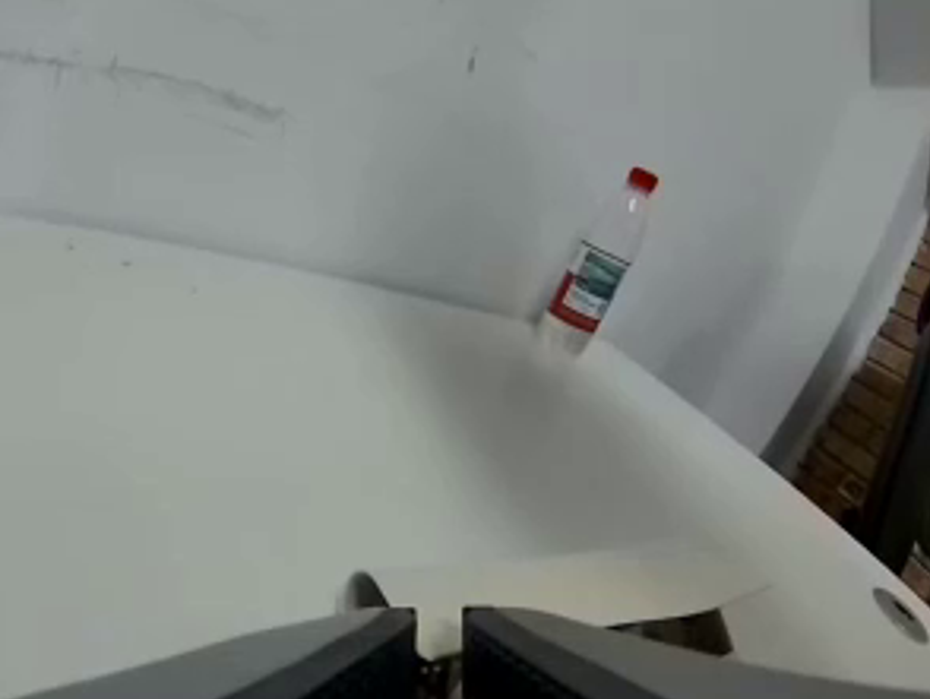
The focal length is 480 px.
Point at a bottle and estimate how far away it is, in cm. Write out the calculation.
Pixel: (586, 289)
Opposite edges: (559, 342), (648, 172)
Apparent size = sqrt((648 - 559)**2 + (342 - 172)**2) = 192 px
True size ~ 22.1 cm
Distance = focal length * true size / apparent size = 480 * 22.1 / 192 = 55.2 cm
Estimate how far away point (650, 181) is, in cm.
48.8
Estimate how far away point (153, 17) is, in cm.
31.5
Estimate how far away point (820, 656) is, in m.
0.23
